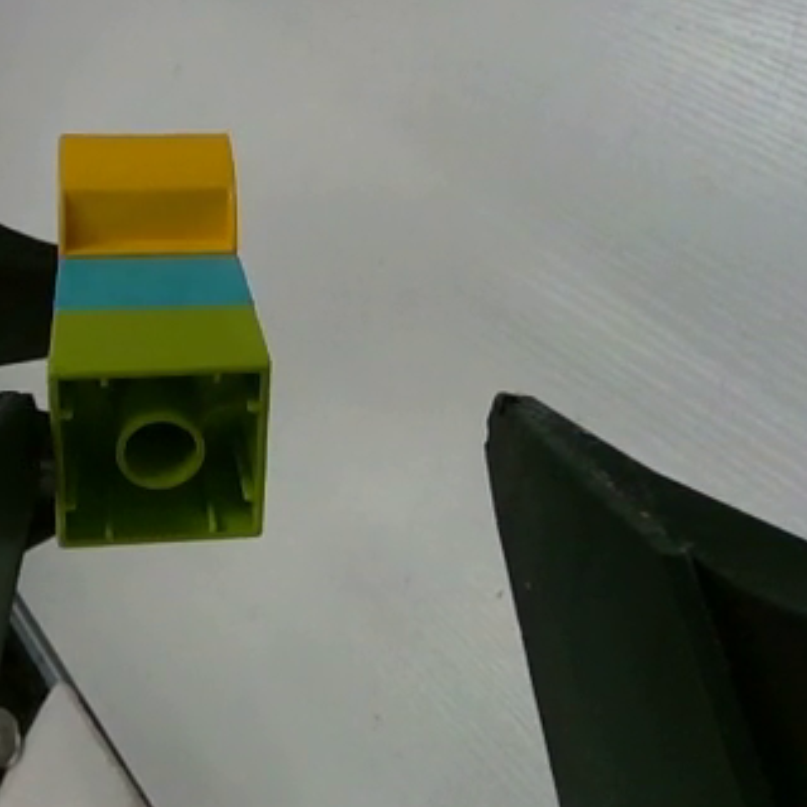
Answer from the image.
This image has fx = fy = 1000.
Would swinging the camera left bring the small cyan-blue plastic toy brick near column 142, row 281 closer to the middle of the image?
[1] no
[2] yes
[2]
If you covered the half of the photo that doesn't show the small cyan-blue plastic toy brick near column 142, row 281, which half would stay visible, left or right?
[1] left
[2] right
[1]
